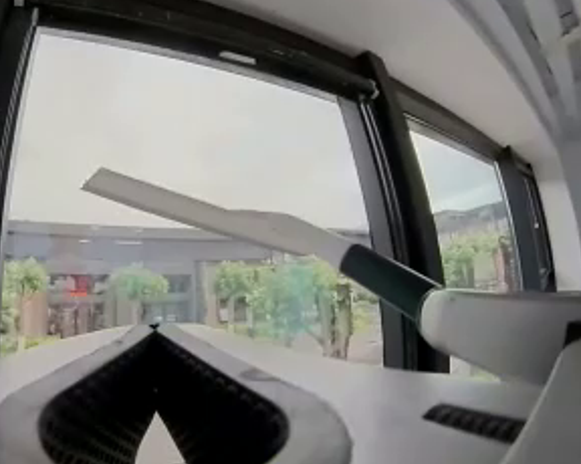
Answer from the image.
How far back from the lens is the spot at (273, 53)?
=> 0.535 meters.
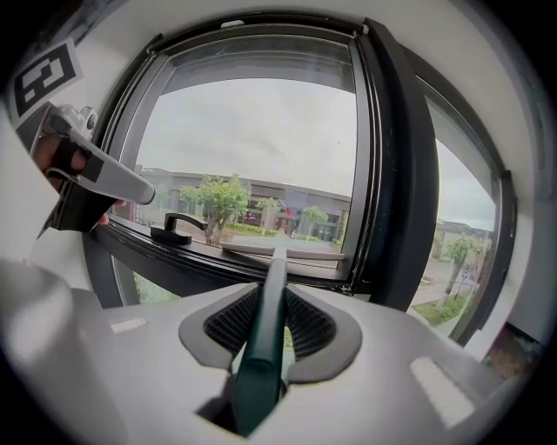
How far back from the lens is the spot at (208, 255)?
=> 0.215 meters.
